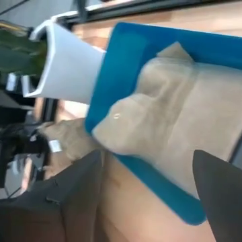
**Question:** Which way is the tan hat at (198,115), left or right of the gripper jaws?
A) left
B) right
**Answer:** B)

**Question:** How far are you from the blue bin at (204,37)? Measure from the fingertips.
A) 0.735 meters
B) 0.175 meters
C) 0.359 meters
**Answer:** B)

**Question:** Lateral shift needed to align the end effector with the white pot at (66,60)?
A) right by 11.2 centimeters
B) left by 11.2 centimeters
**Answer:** B)

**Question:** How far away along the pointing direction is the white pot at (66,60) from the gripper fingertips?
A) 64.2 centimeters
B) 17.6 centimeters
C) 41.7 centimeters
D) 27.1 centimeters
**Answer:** D)

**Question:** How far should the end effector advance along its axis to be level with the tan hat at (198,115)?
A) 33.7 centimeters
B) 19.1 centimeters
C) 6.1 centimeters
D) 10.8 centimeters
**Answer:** D)

